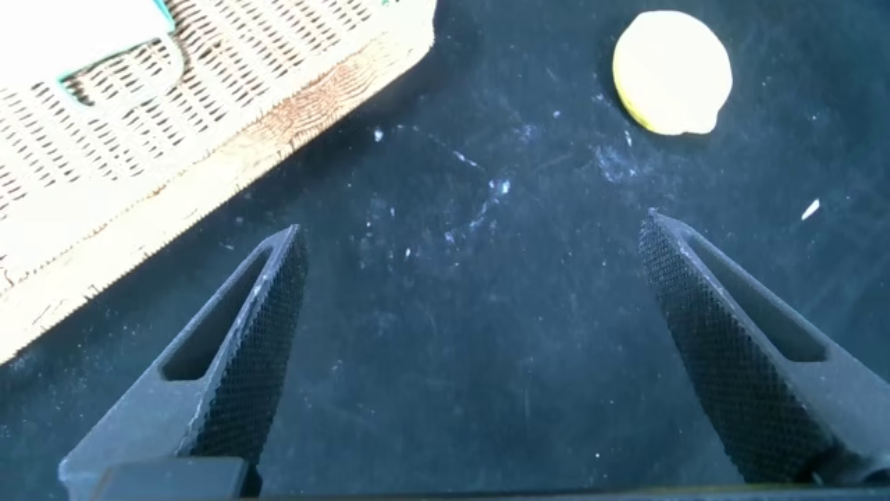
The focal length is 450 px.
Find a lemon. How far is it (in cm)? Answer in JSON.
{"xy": [672, 70], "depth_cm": 27.9}
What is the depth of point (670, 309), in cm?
11.1
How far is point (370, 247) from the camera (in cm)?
28.4
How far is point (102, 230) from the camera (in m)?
0.210
